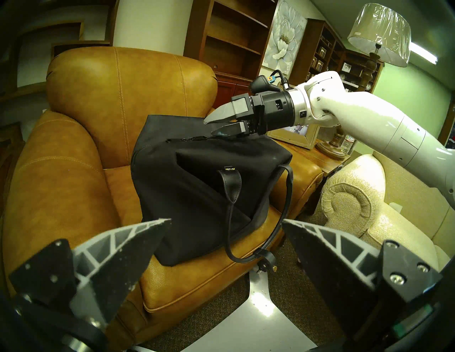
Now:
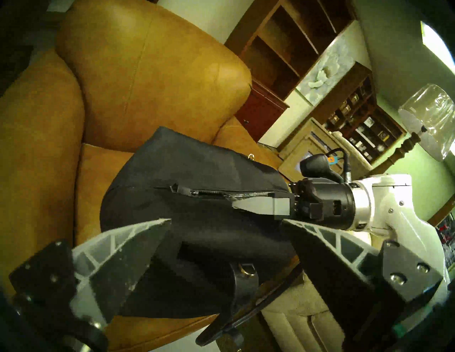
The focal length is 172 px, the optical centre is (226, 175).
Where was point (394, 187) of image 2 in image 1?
[319, 82]
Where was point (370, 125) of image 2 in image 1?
[348, 70]
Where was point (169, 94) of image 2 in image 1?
[153, 108]
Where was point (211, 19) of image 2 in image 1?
[164, 39]
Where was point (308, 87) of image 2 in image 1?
[275, 59]
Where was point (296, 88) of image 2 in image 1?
[263, 65]
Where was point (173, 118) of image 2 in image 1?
hidden
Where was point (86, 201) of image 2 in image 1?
[120, 200]
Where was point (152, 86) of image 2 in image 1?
[138, 106]
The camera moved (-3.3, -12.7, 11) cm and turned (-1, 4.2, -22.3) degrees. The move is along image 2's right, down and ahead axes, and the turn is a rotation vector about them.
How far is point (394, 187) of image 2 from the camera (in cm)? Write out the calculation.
Same point in image 1: (319, 82)
Lens distortion: too large to triangulate
Estimated depth ≈ 21.5 cm
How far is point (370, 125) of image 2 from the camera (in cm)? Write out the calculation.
Same point in image 1: (348, 70)
Lens distortion: too large to triangulate
Estimated depth ≈ 357.0 cm
